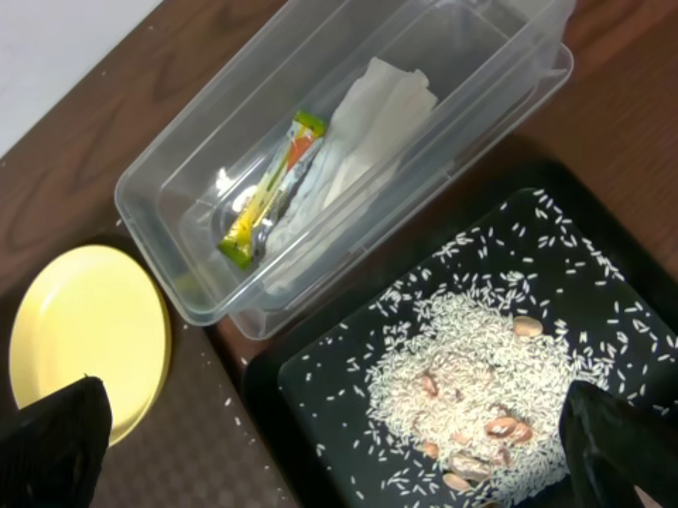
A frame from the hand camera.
the point at (170, 234) camera range:
334 mm
the point at (536, 472) distance to camera:
297 mm
the point at (335, 319) camera distance:
357 mm
sensor-to-point at (178, 474) distance:
381 mm
the point at (351, 50) depth (from camera):
365 mm
camera depth of the point at (606, 309):
299 mm
estimated depth of the point at (668, 208):
297 mm
the point at (170, 234)–the point at (335, 319) distance:
140 mm
